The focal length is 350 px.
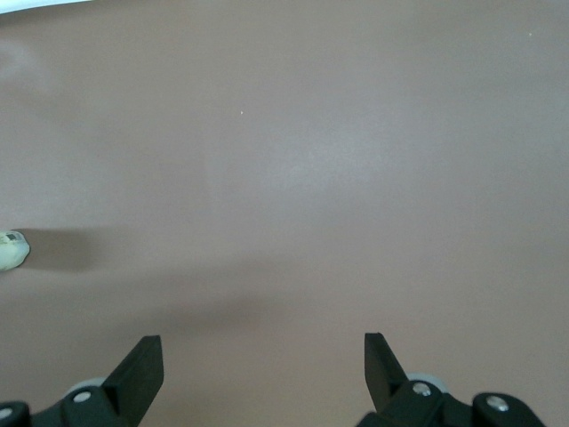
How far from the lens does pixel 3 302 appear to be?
645 millimetres

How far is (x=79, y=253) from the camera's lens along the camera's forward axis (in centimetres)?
64.5

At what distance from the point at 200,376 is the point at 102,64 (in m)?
0.62

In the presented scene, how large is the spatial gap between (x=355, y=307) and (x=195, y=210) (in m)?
0.36

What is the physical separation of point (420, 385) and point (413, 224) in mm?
592

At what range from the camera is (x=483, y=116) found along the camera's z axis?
65.7 centimetres

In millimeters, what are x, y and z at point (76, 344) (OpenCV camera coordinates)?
(-403, 248, 652)

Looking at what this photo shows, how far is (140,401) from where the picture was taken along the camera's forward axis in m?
0.13

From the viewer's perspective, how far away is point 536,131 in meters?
0.66

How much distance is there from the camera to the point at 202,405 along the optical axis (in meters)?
0.66

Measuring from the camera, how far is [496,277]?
67.0 centimetres

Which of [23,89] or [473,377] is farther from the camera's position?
[473,377]

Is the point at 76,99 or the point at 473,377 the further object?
the point at 473,377

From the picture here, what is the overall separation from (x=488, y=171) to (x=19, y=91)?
2.947ft

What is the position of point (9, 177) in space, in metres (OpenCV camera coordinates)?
(-0.517, -0.070, 0.636)

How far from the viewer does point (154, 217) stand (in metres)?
0.65
